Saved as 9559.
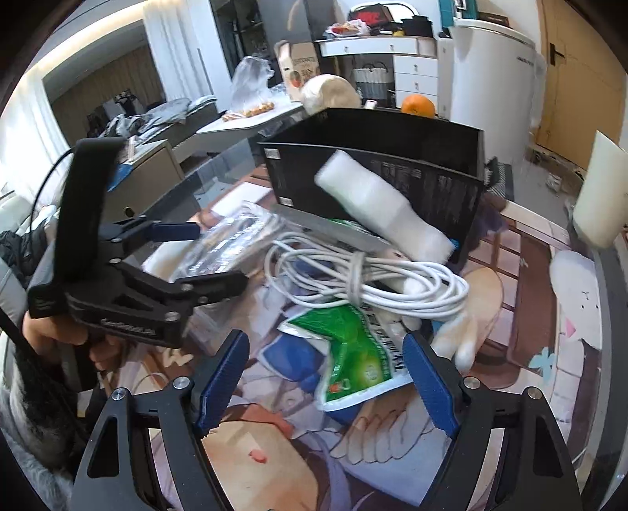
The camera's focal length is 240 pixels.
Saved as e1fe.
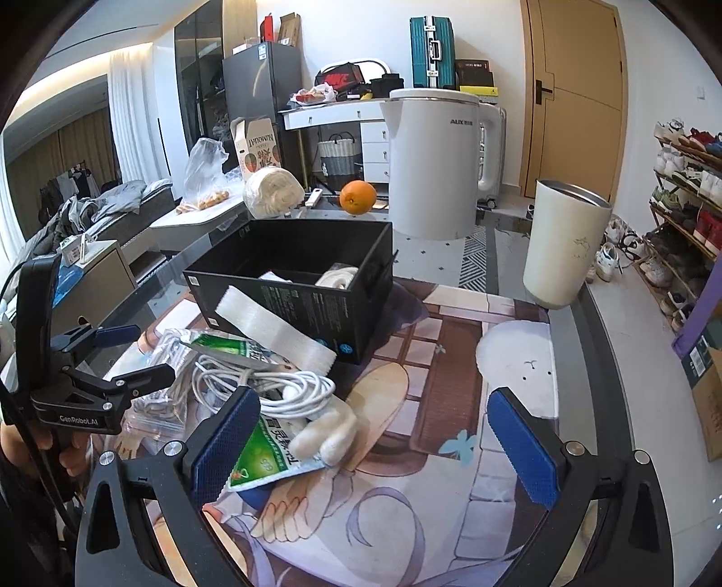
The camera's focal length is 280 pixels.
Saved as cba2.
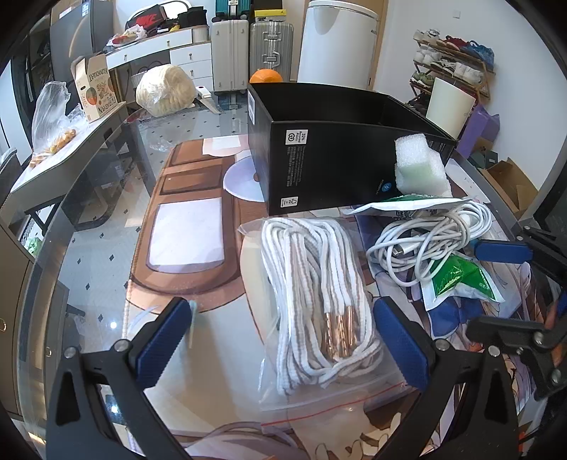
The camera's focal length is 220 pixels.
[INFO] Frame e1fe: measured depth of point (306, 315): 20.1 cm
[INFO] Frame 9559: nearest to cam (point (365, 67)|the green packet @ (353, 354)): the green packet @ (353, 354)
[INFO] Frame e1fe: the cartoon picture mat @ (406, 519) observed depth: 12.9 cm
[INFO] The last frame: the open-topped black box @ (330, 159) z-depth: 13.3 cm
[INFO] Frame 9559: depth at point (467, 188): 11.8 cm
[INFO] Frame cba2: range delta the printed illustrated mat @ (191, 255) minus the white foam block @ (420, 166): 2.4 cm
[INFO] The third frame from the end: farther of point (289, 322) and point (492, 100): point (492, 100)
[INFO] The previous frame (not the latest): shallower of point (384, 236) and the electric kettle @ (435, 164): point (384, 236)
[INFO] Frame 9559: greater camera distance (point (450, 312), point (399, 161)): point (399, 161)
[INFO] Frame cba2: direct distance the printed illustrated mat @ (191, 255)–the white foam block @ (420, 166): 16.0 cm
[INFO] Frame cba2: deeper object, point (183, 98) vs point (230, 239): point (183, 98)
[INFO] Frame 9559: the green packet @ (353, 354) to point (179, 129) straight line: 192.0 cm
